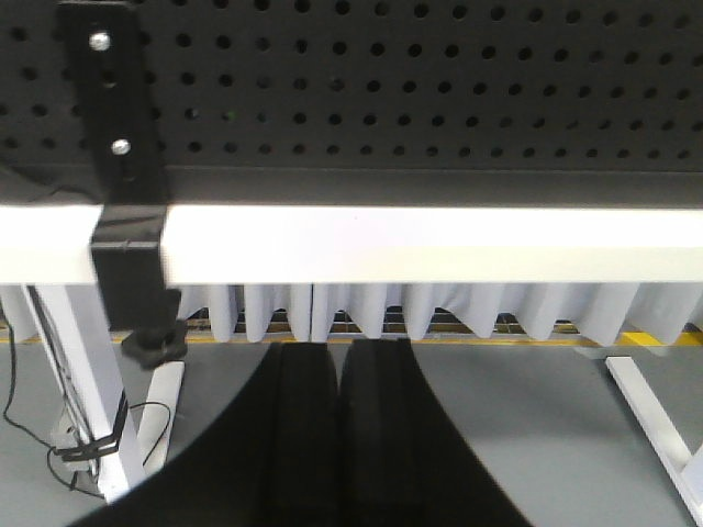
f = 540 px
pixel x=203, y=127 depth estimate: 0.26 meters
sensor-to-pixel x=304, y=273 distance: 0.27 meters
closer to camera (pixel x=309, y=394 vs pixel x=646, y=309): pixel x=309, y=394
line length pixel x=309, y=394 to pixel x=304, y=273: 0.18 meters
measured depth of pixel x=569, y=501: 1.05 meters
